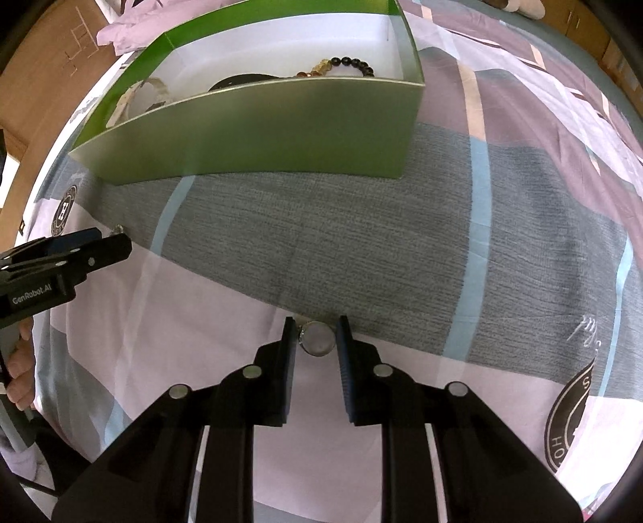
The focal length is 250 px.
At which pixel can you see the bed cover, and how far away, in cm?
(361, 250), 13.4 cm

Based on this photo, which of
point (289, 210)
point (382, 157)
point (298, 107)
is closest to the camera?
point (298, 107)

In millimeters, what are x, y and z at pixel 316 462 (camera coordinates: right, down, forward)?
(-1, 113, 106)

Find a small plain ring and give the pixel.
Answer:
(317, 340)

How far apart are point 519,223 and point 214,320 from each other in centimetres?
20.3

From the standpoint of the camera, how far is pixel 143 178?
171 millimetres

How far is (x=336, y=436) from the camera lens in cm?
11.0

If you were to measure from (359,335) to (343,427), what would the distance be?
0.05 m

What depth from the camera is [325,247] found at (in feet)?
0.45

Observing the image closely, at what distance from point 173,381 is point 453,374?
169mm

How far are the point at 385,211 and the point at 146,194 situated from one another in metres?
0.19

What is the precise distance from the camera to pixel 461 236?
0.416 feet

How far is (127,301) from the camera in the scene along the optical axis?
148 mm

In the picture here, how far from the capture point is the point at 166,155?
0.14 meters

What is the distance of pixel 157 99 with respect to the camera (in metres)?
0.18

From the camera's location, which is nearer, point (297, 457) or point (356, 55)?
point (297, 457)

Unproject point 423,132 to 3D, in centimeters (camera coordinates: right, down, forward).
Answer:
(7.5, -9.2, 14.8)

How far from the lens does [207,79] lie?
0.20 meters

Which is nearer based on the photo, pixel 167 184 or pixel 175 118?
pixel 175 118
